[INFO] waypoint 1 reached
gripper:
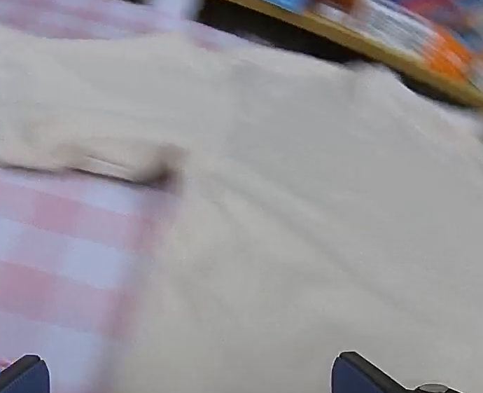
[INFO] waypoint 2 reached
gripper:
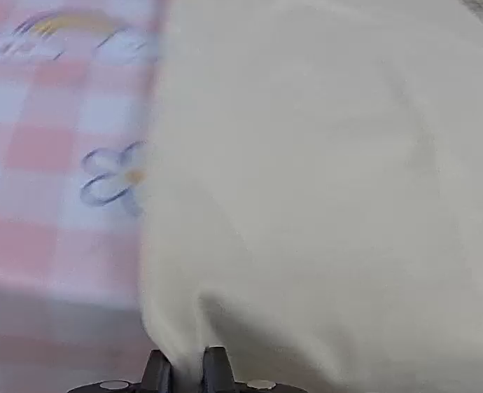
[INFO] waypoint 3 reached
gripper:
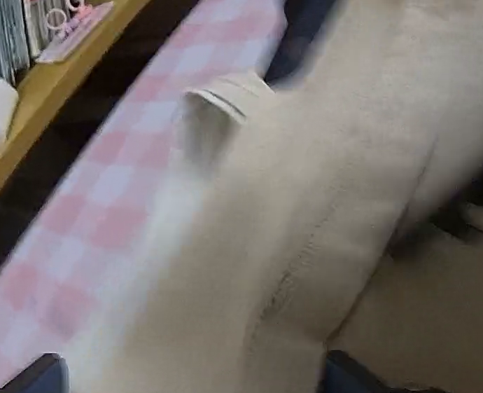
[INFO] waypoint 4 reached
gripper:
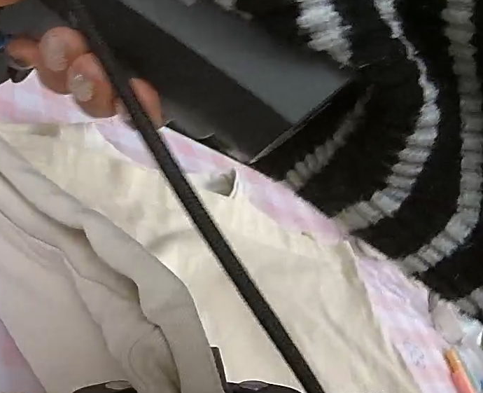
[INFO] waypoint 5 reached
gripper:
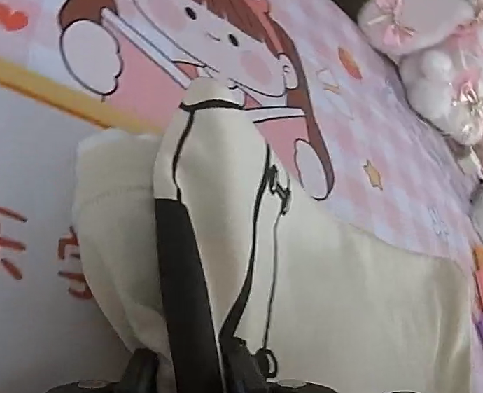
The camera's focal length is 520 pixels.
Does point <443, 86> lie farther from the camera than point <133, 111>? yes
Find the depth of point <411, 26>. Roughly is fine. 547 mm
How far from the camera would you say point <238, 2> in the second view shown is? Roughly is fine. 328 mm
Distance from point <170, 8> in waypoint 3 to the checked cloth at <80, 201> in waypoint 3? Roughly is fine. 183 mm
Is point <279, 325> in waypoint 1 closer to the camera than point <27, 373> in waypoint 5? no
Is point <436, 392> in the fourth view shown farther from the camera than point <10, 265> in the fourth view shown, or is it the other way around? point <436, 392> in the fourth view shown
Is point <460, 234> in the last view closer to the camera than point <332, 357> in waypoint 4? no
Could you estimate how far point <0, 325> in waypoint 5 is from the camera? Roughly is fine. 144 mm
